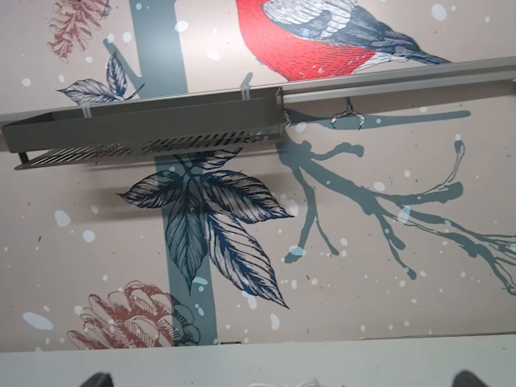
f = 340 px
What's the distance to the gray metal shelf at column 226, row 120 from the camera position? 452 mm
